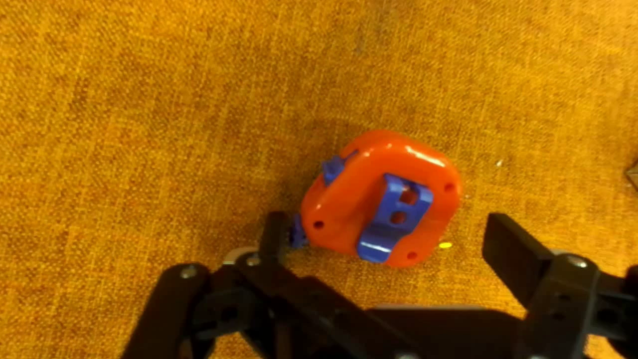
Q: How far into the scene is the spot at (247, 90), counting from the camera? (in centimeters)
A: Around 15.7 centimeters.
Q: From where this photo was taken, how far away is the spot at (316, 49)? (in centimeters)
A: Around 16.4 centimeters.
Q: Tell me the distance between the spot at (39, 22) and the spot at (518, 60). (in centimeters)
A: Around 21.6 centimeters.
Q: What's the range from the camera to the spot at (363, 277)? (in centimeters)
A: Around 17.0 centimeters.
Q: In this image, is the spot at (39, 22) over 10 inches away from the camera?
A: Nope.
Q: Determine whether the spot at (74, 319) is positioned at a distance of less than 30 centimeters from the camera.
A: Yep.
